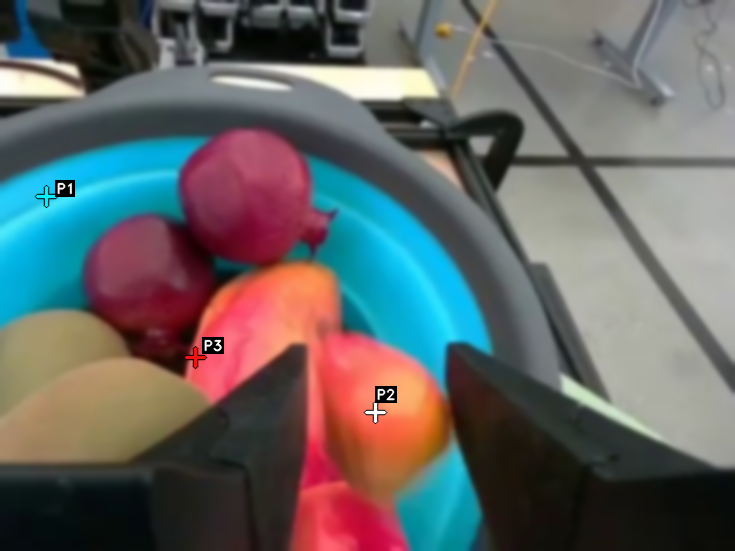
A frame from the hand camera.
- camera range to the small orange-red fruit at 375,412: 9.2 cm.
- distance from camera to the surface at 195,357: 15.1 cm.
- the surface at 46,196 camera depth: 16.6 cm.
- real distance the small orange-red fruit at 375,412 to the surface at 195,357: 8.1 cm.
